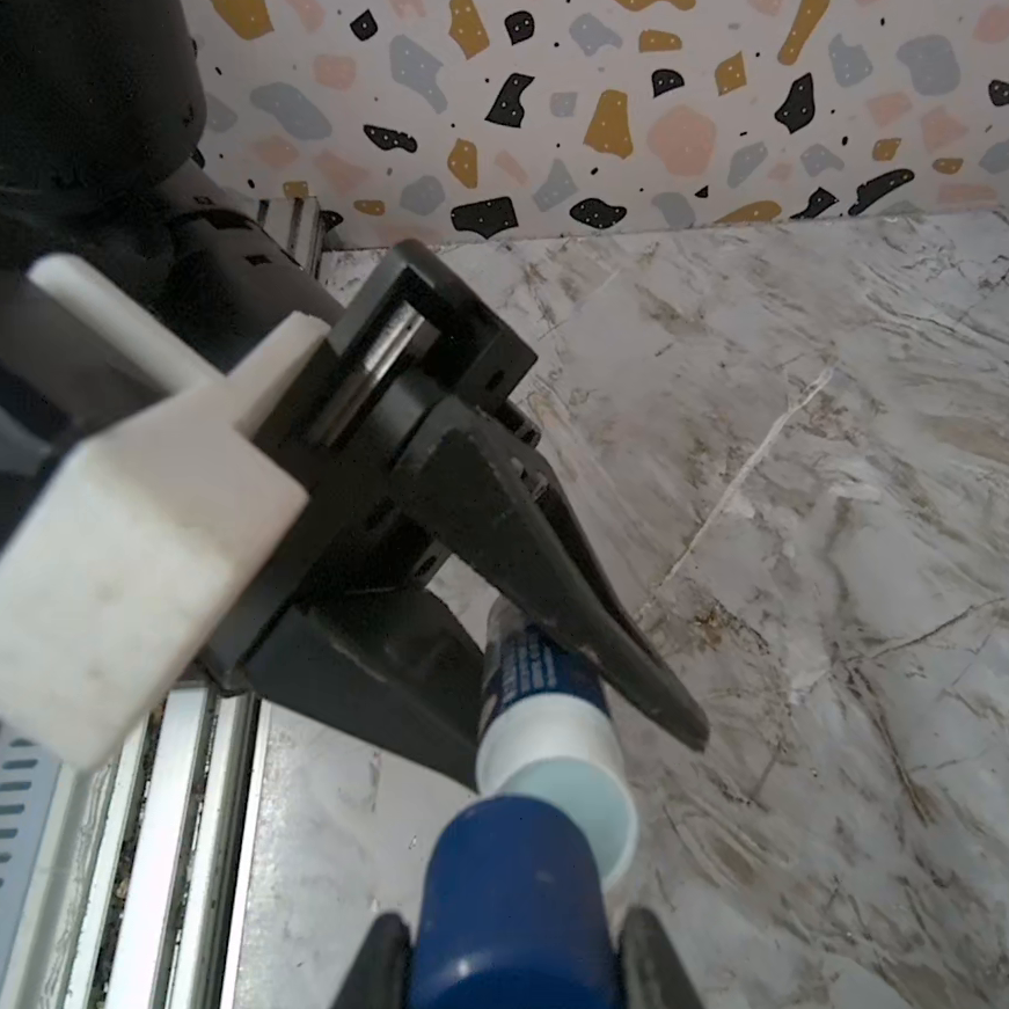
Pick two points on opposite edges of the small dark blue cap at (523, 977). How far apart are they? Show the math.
True size ≈ 2.0 cm
Edges: (410, 977), (616, 977)
Apparent size = 616 − 410 = 206 px
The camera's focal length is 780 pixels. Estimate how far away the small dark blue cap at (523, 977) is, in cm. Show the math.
Depth = focal length × true size / apparent size = 780 × 2.0 / 206 = 7.6 cm
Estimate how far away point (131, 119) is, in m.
0.15
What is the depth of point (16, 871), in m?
0.38
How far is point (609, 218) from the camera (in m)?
0.70
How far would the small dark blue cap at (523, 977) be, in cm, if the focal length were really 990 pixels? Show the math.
Depth = focal length × true size / apparent size = 990 × 2.0 / 206 = 9.6 cm
